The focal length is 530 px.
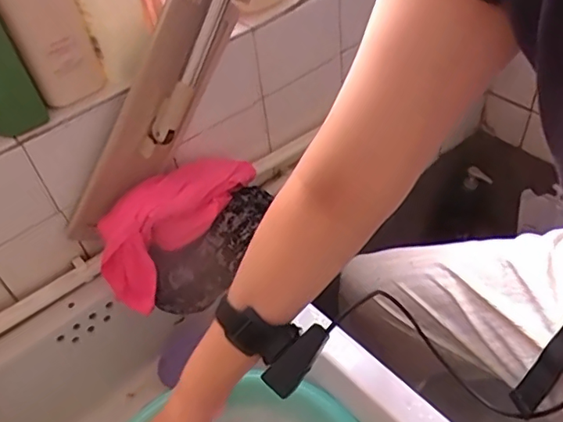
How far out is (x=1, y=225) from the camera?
1.868 feet

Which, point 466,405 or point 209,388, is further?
point 466,405

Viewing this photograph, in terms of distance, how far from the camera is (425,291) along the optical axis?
2.175 ft

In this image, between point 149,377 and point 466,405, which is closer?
point 149,377

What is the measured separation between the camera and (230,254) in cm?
65.4

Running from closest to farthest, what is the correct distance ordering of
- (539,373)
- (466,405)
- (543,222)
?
1. (539,373)
2. (466,405)
3. (543,222)

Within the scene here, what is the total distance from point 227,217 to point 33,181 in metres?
0.222

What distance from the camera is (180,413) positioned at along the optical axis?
1.551 ft

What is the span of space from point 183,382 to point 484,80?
357mm

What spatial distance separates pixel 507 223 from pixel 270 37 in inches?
31.57

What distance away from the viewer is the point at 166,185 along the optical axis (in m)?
0.626

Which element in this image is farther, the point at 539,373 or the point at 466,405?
the point at 466,405

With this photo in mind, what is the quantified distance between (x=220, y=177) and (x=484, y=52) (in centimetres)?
39.1

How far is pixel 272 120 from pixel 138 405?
0.450 meters

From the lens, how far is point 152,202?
611 millimetres

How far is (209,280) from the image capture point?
65.3 cm

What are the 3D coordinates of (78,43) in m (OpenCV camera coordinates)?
(-0.206, -0.170, 0.542)

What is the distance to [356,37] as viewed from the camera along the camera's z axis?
787 mm

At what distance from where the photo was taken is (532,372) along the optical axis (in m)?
0.544

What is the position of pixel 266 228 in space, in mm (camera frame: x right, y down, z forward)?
(-13, 15, 455)

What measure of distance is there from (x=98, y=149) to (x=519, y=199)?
38.42 inches

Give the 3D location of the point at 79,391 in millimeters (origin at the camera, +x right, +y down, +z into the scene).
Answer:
(-261, 234, 691)

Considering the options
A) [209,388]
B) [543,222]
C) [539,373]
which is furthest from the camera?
[543,222]
